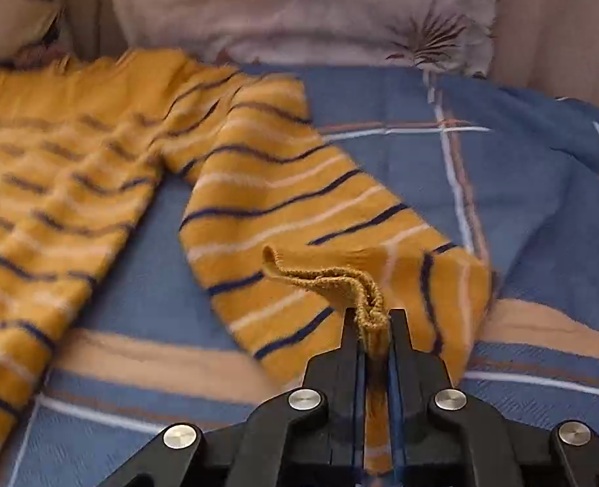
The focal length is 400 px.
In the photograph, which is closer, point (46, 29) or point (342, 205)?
point (342, 205)

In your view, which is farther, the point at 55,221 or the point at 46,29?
the point at 46,29

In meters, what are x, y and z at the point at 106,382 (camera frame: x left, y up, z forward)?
(0.098, -0.069, 0.176)

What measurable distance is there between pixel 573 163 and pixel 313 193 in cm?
21.4

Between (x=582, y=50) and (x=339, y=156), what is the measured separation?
35.9cm

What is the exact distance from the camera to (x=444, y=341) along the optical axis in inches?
6.80

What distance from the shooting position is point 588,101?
398 mm

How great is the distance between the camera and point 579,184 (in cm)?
25.3

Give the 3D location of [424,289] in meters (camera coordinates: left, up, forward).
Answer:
(-0.060, -0.023, 0.187)

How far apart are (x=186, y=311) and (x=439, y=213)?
0.535 ft

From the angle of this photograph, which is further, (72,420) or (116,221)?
(116,221)

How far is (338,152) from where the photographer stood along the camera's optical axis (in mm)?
284

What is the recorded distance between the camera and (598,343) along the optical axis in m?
0.17

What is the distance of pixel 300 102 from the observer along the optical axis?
1.017 ft

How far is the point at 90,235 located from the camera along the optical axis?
0.748 ft

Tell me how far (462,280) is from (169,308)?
0.502ft

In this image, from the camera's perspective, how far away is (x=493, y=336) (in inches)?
7.12

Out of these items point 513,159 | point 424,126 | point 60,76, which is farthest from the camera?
point 60,76

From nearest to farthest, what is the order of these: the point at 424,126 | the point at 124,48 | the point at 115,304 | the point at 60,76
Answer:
the point at 115,304
the point at 424,126
the point at 60,76
the point at 124,48

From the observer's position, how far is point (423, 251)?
0.655 feet

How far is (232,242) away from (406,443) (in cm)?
16.3

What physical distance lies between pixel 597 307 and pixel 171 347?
241mm

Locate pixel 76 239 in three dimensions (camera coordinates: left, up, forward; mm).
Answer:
(141, 0, 225)
